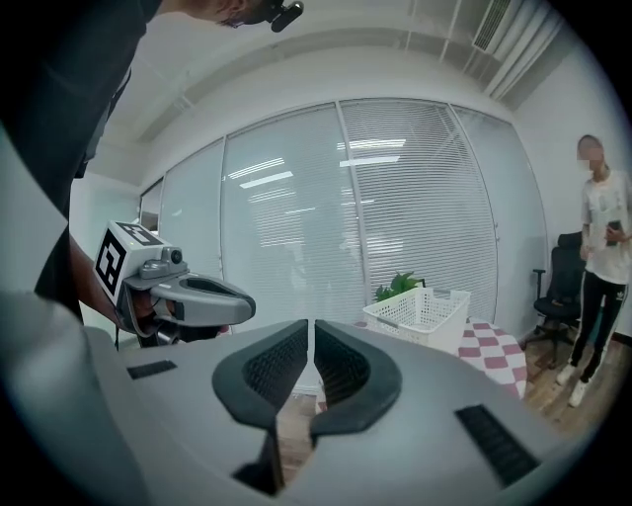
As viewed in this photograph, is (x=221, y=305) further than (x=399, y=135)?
No

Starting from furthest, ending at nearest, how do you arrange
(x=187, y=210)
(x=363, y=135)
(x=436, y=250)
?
(x=187, y=210), (x=363, y=135), (x=436, y=250)

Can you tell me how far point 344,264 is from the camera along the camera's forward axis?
0.938 m

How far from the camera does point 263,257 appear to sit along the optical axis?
1043 mm

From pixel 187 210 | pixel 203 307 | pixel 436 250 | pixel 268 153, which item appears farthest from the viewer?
pixel 187 210

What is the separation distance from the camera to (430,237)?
0.831 m

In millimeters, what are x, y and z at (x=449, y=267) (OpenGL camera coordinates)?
(907, -115, -794)

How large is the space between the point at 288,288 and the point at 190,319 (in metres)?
0.912

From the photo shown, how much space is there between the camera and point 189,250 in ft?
3.934

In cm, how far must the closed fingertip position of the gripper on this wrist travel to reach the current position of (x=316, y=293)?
89.1

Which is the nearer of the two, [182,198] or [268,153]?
[268,153]

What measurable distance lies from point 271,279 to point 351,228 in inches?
25.57

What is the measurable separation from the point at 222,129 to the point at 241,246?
1291 millimetres

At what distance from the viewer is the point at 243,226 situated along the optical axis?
1.081 metres

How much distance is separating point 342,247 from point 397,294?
428 mm

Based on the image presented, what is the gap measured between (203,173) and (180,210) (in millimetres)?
482

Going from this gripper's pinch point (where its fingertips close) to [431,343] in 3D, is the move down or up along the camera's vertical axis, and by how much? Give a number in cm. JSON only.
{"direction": "down", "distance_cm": 16.6}

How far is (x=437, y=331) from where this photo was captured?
0.270 m

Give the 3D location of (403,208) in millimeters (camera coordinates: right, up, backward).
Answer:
(581, 275, -871)

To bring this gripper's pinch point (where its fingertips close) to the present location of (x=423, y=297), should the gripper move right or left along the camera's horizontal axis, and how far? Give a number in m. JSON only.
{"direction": "right", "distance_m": 0.501}

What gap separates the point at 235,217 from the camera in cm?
109.8

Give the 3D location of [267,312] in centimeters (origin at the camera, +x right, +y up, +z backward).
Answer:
(-35.0, -46.4, -103.0)

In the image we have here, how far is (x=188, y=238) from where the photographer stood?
1205 millimetres

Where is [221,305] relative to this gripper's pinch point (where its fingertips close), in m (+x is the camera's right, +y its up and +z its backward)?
(-0.082, 0.000, -0.018)

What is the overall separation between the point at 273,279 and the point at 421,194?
118.4cm

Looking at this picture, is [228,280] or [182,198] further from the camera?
[182,198]

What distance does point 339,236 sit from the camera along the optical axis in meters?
0.947
